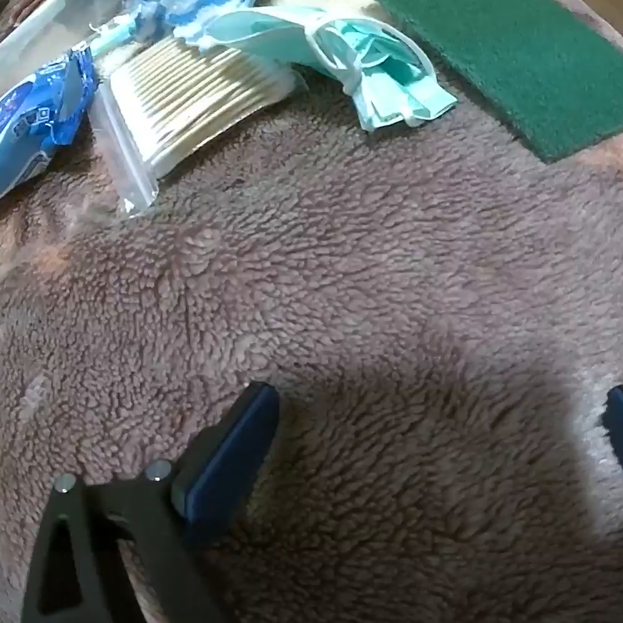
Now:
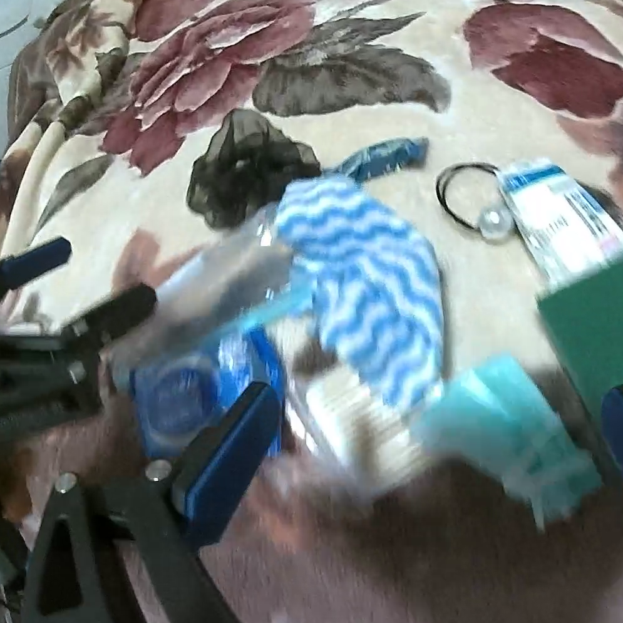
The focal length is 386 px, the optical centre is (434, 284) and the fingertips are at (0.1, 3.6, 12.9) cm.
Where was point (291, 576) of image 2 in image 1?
[53, 321]
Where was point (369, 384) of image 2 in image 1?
[178, 30]
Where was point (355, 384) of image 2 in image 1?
[166, 46]
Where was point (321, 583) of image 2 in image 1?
[82, 319]
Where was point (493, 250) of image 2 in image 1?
out of view
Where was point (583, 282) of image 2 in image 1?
out of view
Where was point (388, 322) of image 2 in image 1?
out of view
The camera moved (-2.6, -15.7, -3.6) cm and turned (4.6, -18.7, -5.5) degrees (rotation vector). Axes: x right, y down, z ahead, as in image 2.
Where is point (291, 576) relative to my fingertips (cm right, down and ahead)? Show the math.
In image 1: (53, 321)
Lens distortion: too large to triangulate
Depth ≈ 16.0 cm
Right of the camera ≈ -8.1 cm
Down from the camera ≈ 16.5 cm
From the fingertips = (right, down, depth) - fingertips = (-8.1, 16.5, 16.0) - (0.1, 3.6, 12.9) = (-8.2, 12.9, 3.1) cm
If I closed now, would that point be between the fingertips? no
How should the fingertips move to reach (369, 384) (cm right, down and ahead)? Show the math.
In image 1: (178, 30)
Lens distortion: too large to triangulate
Depth ≈ 18.3 cm
Right of the camera ≈ -3.2 cm
Down from the camera ≈ 4.9 cm
From the fingertips = (right, down, depth) - fingertips = (-3.2, 4.9, 18.3) - (0.1, 3.6, 12.9) = (-3.3, 1.3, 5.4) cm
If I closed now, would that point be between the fingertips? no
